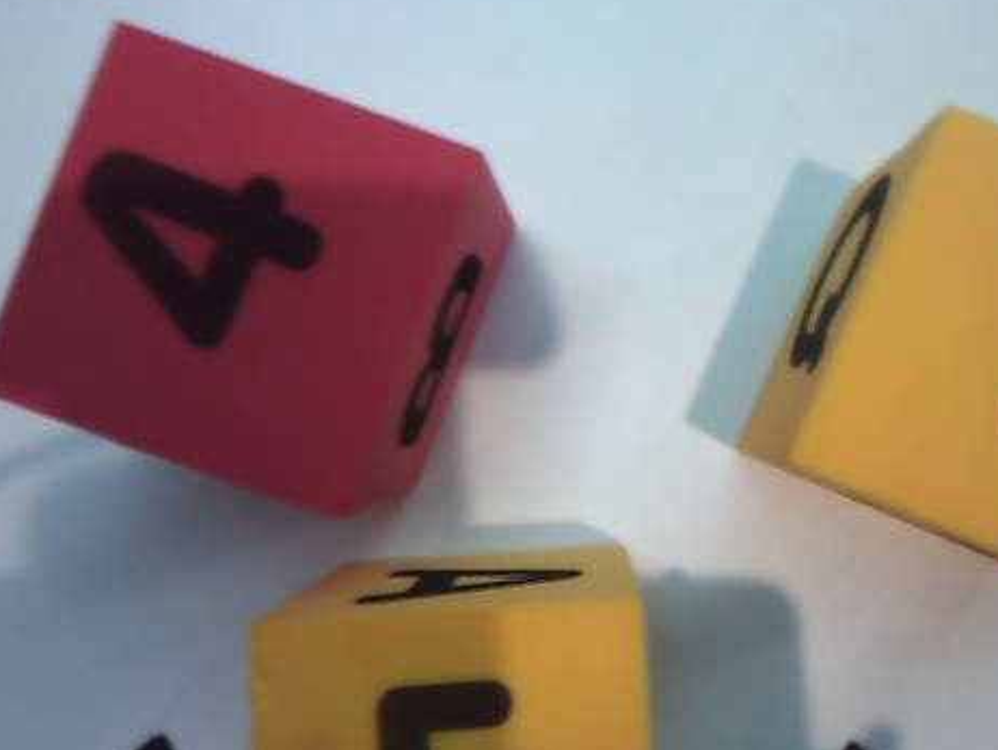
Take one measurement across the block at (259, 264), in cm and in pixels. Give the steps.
True size: about 5.0 cm
Opposite edges: (185, 462), (323, 96)
Size in the image = sqrt((323 - 185)^2 + (462 - 96)^2) = 391 px
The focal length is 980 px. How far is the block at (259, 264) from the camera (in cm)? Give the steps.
Depth = focal length * true size / size in the image = 980 * 5.0 / 391 = 12.5 cm
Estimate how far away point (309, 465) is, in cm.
12.4
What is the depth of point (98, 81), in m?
0.126
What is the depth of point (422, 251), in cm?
12.5
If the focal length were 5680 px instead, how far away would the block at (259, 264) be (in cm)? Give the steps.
Depth = focal length * true size / size in the image = 5680 * 5.0 / 391 = 72.6 cm
